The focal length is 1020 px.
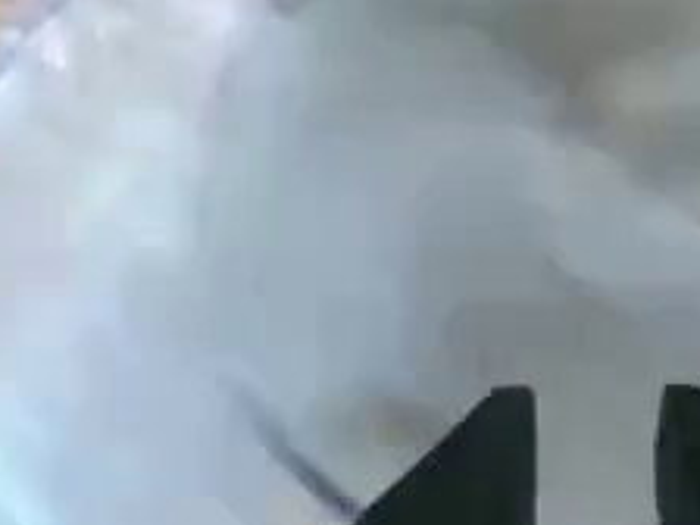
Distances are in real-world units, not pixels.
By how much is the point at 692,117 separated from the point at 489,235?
52 millimetres

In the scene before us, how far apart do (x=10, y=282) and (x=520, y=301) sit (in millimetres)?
129

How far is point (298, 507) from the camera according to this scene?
0.24m

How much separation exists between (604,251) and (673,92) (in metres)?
0.04

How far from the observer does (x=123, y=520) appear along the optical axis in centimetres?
25.2

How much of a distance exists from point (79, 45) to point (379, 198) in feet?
0.29

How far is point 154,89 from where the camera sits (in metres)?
0.26

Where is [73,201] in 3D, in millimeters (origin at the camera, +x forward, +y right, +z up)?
(265, -67, 15)

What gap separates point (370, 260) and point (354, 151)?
2.5 cm

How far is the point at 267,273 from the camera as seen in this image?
244 mm

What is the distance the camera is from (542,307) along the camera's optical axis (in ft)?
0.73

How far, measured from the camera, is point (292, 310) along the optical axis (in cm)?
24.2

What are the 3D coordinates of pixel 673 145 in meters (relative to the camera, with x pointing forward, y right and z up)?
(0.213, 0.070, 0.026)

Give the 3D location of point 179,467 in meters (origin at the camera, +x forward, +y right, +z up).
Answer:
(0.249, -0.039, -0.048)

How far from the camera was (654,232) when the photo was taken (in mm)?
216

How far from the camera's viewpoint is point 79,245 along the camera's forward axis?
0.26 metres

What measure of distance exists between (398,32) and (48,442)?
13.0 centimetres

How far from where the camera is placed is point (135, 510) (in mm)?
252
